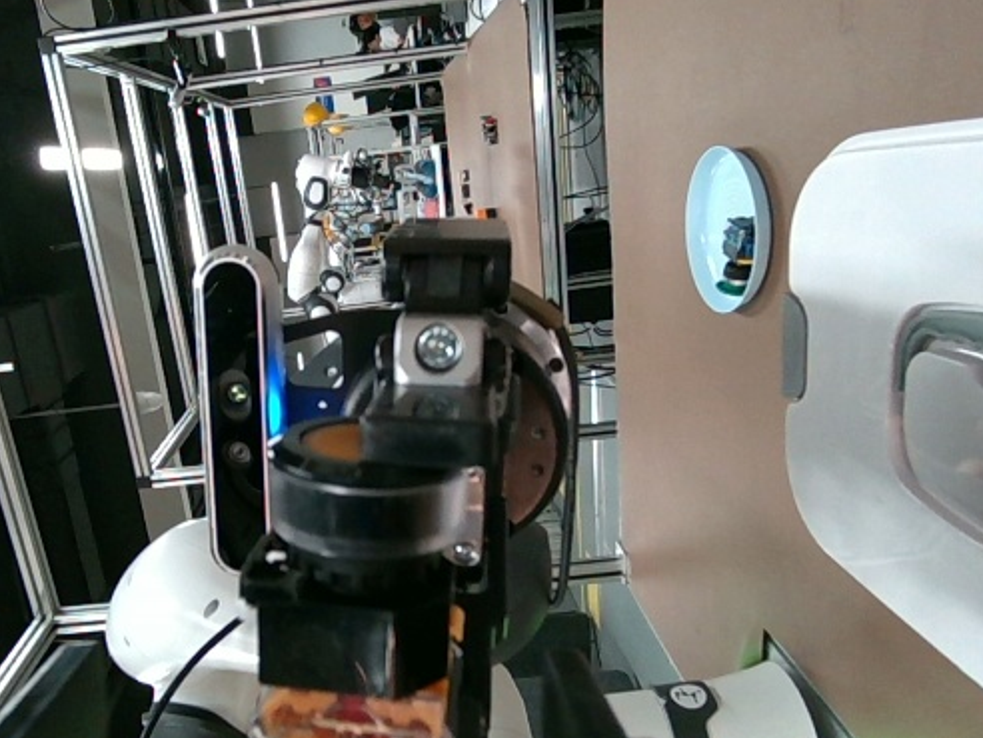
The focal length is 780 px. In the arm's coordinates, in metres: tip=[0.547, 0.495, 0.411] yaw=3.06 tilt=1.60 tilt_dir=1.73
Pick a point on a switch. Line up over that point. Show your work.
Switch: pixel (354, 705)
Where the gripper would land: right of the picture
Error right in the picture ~ 0.041 m, after correcting for the viewing angle (in raw pixels, the point is left of the landing spot)
Error up in the picture ~ -0.033 m
Picture right, in the arm's axes = (cos(yaw), sin(yaw)) = (cos(3.06), sin(3.06)) = (-0.997, 0.082)
Picture up, in the arm's axes = (-sin(yaw), cos(yaw)) = (-0.082, -0.997)
Move = error right * picture right + error up * picture up = 0.041 * (-0.997, 0.082) + (-0.033) * (-0.082, -0.997) = (-0.038, 0.036) m
Target = tip + move = (0.547, 0.495) + (-0.038, 0.036) = (0.509, 0.531) m
Length of the move = sqrt((-0.038)**2 + 0.036**2) = 0.052 m
Lined up before moving (within 0.02 m)? 0.052 >= 0.02, so no
